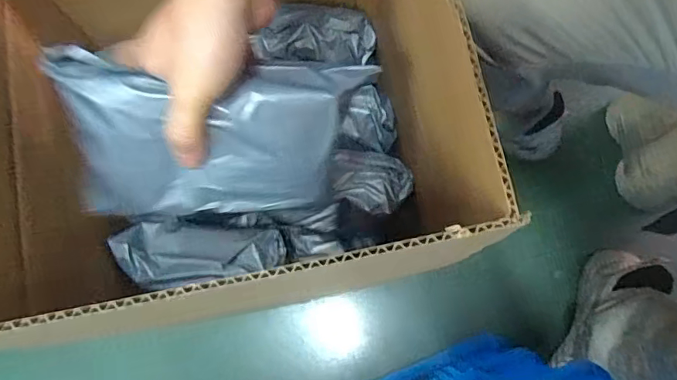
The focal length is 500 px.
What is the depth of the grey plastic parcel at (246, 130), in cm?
34.9
